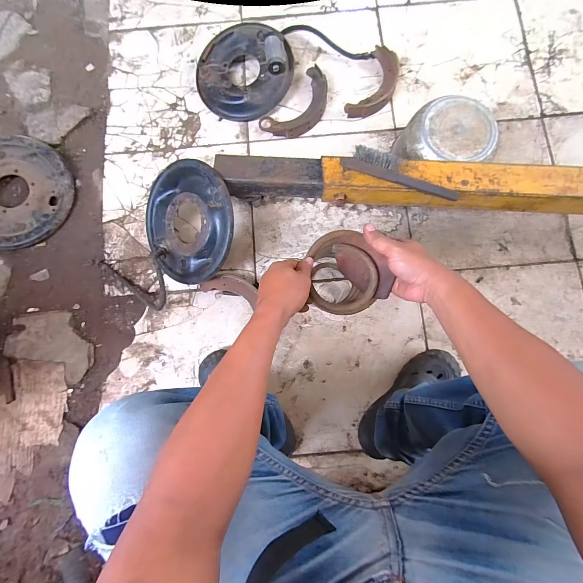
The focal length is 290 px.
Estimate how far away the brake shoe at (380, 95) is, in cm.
80.0
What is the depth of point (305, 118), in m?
0.778
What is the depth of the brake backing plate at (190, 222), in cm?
67.3
